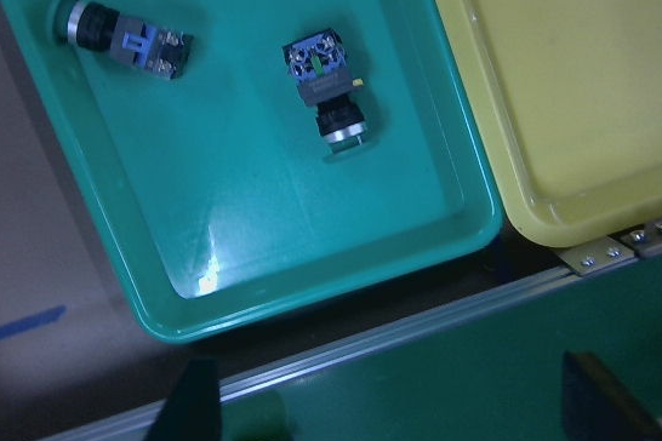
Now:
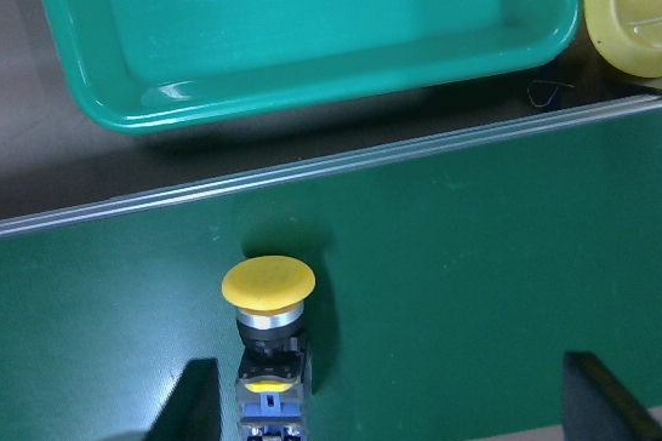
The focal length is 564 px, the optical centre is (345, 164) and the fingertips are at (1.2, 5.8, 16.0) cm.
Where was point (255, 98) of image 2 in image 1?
[270, 303]
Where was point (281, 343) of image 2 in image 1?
out of view
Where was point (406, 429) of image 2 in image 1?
out of view
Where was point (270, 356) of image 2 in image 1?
out of view
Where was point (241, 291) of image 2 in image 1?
out of view
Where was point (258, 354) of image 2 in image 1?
out of view
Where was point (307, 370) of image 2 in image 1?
out of view
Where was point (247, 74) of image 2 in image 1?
[263, 281]
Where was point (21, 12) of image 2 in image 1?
[93, 261]
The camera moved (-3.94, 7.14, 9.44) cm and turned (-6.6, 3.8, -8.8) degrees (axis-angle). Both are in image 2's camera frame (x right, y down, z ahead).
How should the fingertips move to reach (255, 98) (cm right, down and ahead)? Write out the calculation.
Match in image 1: (270, 303)
Lens distortion: small
Corrected for the turn = (270, 303) rotated by (6.6, -3.8, 8.8) degrees = (218, 221)
Disparity in y = 221 - 98 = 123 px
Pixels from centre = 221 - 164 = 57 px
Depth = (focal length * move down - pixels from centre * move ahead) / disparity = (564 * 7.14 - 57 * 9.44) / 123 = (4026.96 - 538.08) / 123 = 3488.88 / 123 = 28.4 cm
Right of the camera = (x - centre x) * depth / focal length = (255 - 345) * 28.4 / 564 = -4.5 cm
Down from the camera = (y - centre y) * depth / focal length = (98 - 164) * 28.4 / 564 = -3.3 cm
Offset = (right, down, depth) - fingertips = (-4.5, -3.3, 28.4) - (1.2, 5.8, 16.0) = (-5.7, -9.1, 12.4) cm
Would the fingertips close on that exact spot? no
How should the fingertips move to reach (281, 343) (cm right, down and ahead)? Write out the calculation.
Match in image 1: out of view, so can't triangulate
Estimated depth ≈ 23.7 cm
Right of the camera = (x - centre x) * depth / focal length = (281 - 345) * 23.7 / 564 = -2.7 cm
Down from the camera = (y - centre y) * depth / focal length = (343 - 164) * 23.7 / 564 = 7.5 cm
Offset = (right, down, depth) - fingertips = (-2.7, 7.5, 23.7) - (1.2, 5.8, 16.0) = (-3.9, 1.7, 7.7) cm
Would the fingertips close on that exact spot? no
